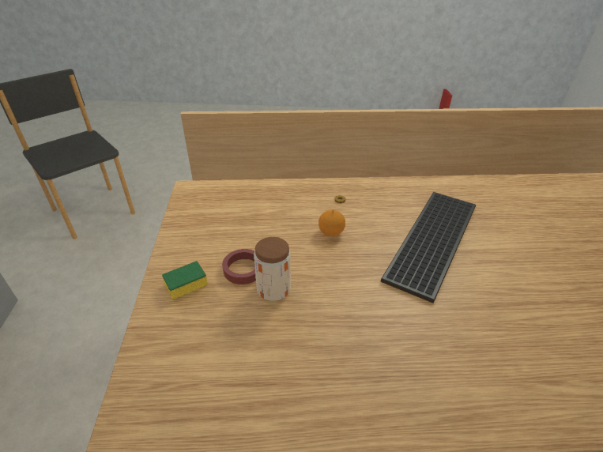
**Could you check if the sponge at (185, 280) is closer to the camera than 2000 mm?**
yes

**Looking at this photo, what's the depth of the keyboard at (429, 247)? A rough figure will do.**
1057 mm

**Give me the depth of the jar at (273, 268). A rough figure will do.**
859 mm

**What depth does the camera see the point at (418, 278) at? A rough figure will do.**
971 mm

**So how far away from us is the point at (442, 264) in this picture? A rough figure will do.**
1013 mm

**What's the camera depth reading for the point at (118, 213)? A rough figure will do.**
2715 mm

